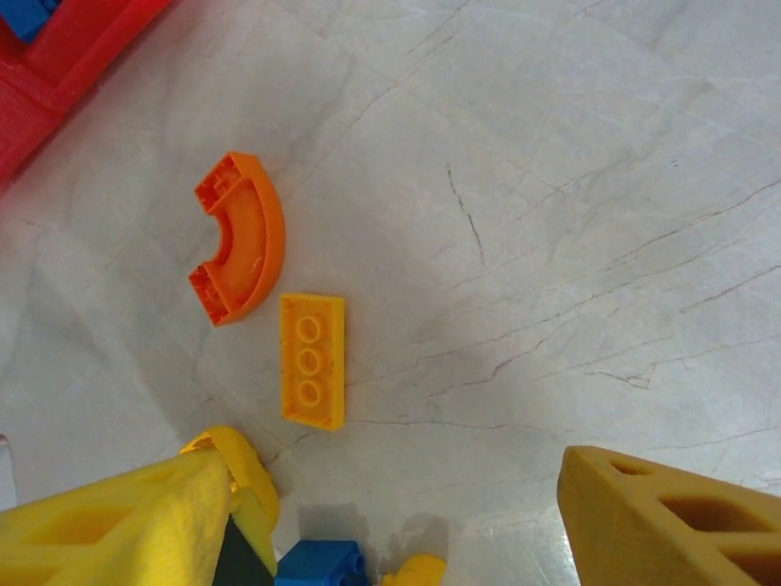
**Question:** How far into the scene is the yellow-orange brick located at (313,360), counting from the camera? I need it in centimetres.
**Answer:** 23.6

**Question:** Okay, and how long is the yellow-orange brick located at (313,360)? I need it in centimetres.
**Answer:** 6.6

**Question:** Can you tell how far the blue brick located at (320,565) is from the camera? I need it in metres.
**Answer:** 0.234

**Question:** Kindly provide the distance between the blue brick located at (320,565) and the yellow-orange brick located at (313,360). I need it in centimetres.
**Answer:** 10.1

